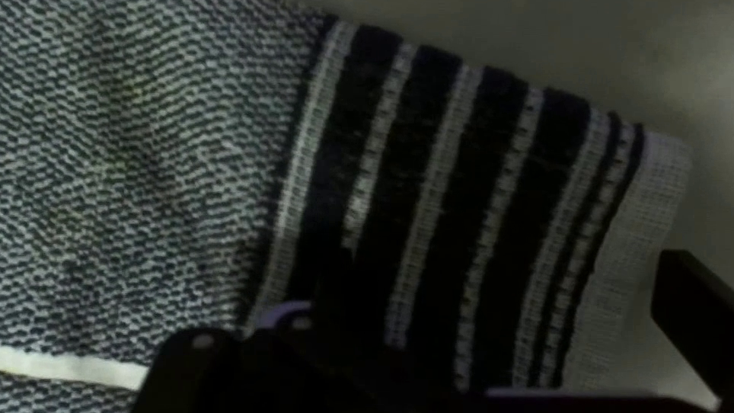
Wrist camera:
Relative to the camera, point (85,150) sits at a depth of 17.9 centimetres.
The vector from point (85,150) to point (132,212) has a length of 2.4 centimetres.
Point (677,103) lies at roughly 16.8 centimetres from the camera.
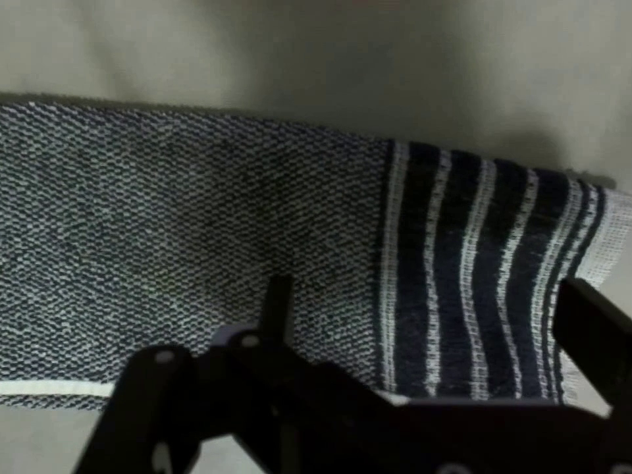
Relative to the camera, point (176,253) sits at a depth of 23.5 centimetres.
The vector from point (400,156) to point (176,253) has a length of 11.6 centimetres.
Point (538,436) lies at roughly 8.6 centimetres from the camera.
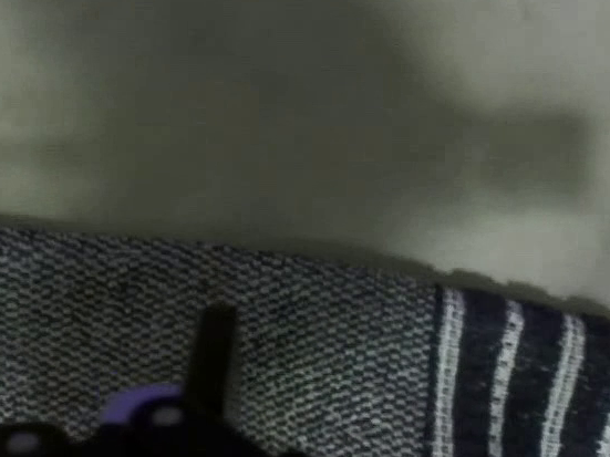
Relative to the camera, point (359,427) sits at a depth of 26.0 centimetres.
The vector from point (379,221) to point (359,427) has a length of 6.9 centimetres.
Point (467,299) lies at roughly 27.0 centimetres from the camera.
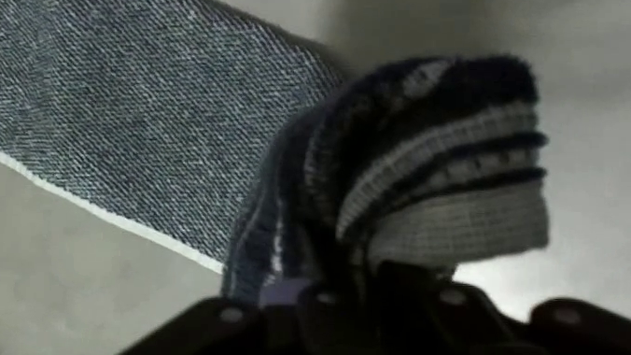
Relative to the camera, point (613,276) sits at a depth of 38.7 centimetres.
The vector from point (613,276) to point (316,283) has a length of 29.7 centimetres.
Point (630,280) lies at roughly 38.5 centimetres from the camera.
